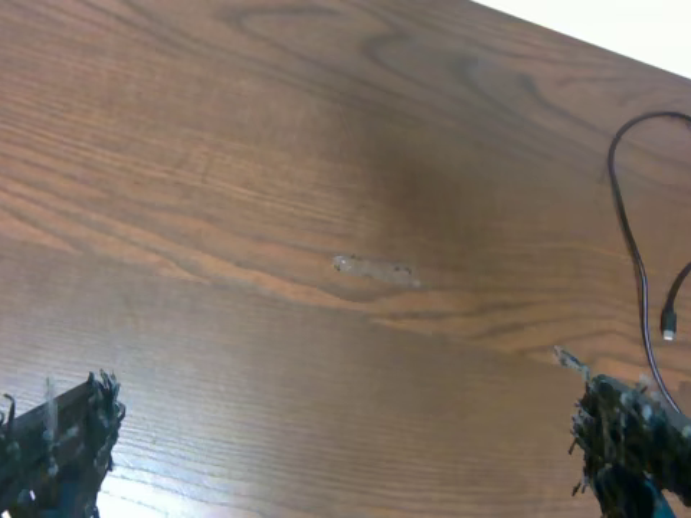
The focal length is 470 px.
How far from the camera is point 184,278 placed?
38.5 cm

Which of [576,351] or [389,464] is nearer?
[389,464]

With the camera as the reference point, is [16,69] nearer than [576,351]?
Yes

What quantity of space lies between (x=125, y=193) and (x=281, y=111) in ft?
0.51

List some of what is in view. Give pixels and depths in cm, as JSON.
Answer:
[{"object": "desk", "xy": [239, 171], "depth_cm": 40.9}]

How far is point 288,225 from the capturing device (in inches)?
16.16

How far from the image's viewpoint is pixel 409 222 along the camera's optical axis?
0.43 meters

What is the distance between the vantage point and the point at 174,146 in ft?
1.31

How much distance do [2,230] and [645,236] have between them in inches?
23.53

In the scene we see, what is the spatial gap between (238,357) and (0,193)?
231mm

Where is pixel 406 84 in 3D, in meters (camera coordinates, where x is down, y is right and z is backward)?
(-0.171, 0.060, -0.458)

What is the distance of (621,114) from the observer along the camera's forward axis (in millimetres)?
507

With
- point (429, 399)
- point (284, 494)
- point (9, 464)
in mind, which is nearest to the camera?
point (9, 464)

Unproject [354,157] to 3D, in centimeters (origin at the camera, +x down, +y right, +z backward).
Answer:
(-9.4, 0.8, -43.4)

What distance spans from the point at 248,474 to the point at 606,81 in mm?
533

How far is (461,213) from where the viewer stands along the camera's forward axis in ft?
1.47

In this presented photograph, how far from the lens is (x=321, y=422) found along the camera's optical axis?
1.279ft

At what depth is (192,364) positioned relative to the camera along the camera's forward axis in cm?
37.6
